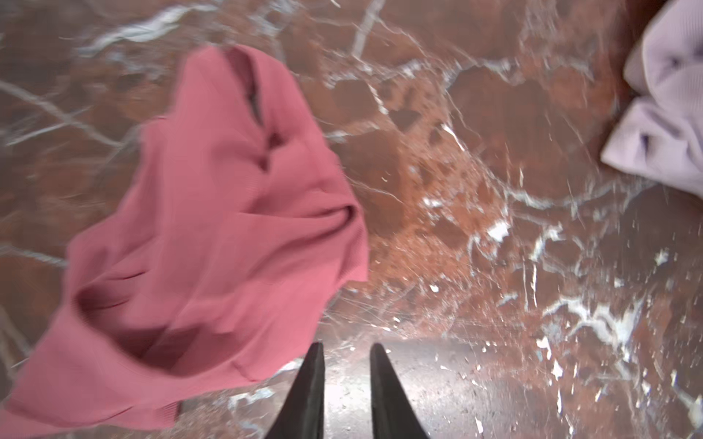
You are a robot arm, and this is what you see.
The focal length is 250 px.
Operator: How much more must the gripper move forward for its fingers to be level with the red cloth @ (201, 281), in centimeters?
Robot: The red cloth @ (201, 281) lies ahead of the gripper tips, along the gripper axis, by 5.7 cm.
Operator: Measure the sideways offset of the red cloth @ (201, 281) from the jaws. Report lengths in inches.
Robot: With respect to the gripper tips, the lateral displacement of the red cloth @ (201, 281) is 3.5 in to the left.
